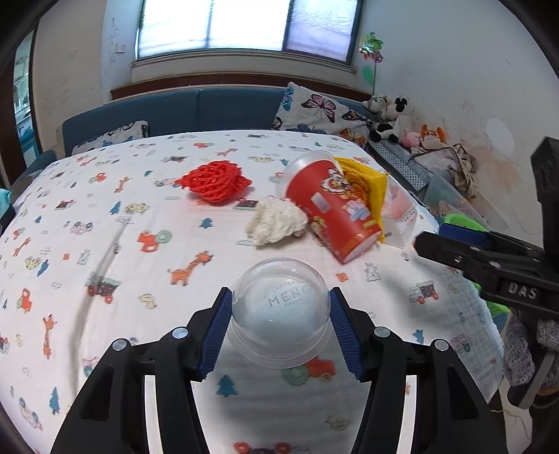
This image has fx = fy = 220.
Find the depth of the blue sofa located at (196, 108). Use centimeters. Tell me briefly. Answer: 100.4 centimetres or so.
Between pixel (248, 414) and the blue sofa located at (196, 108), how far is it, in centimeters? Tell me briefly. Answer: I get 131.9 centimetres.
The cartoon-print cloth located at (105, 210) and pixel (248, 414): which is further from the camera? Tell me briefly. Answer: Probably the cartoon-print cloth located at (105, 210).
